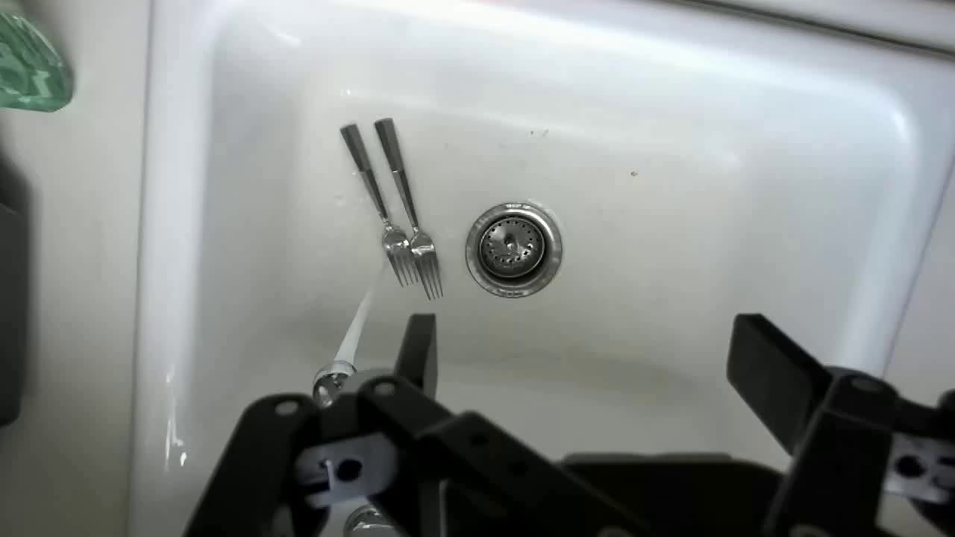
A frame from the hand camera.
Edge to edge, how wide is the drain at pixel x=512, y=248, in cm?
11.4 cm.
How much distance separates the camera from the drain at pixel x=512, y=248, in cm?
65.2 cm.
